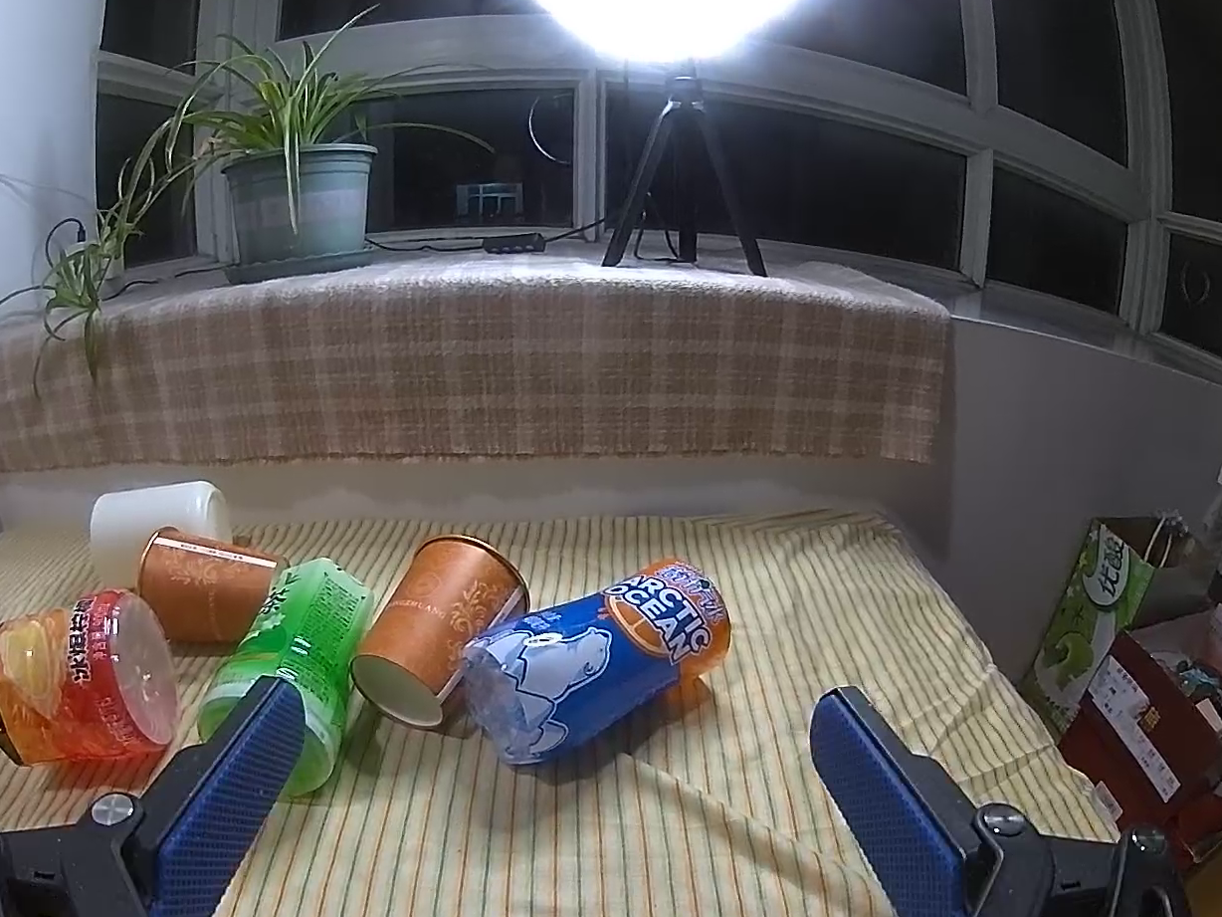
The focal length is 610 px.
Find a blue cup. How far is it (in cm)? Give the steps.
Pixel: (603, 659)
Edge pixels: (572, 600), (623, 719)
Apparent span = sqrt((623 - 572)^2 + (719 - 600)^2) = 129 px
Actual span: about 6.0 cm
Depth = focal length * actual span / apparent span = 610 * 6.0 / 129 = 28.4 cm
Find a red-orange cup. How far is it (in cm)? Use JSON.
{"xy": [76, 676], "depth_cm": 20.5}
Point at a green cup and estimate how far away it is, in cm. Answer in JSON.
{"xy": [294, 659], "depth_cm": 24.8}
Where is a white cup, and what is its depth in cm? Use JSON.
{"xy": [159, 514], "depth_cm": 36.0}
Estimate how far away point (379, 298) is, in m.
0.396
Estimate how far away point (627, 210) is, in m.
0.440
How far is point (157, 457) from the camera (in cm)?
44.1
